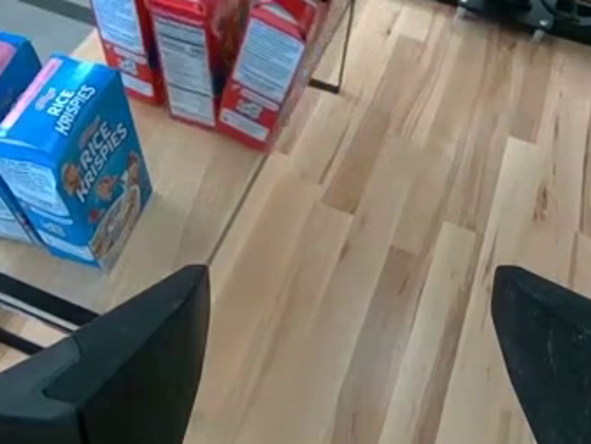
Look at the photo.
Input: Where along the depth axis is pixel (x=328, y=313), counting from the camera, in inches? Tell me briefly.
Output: Measured from the camera, pixel (x=328, y=313) is 21.1 in away.
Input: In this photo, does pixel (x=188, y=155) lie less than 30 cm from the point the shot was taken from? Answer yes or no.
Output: no
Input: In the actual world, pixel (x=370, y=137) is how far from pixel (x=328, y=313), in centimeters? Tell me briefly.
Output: Pixel (x=328, y=313) lies at a distance from pixel (x=370, y=137) of about 21.9 cm.
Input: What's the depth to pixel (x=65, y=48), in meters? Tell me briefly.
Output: From where the picture was taken, pixel (x=65, y=48) is about 1.828 m away.
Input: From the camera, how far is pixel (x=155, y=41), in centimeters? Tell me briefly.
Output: Pixel (x=155, y=41) lies at roughly 40.3 cm from the camera.
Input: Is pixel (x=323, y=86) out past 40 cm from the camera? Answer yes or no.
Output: yes
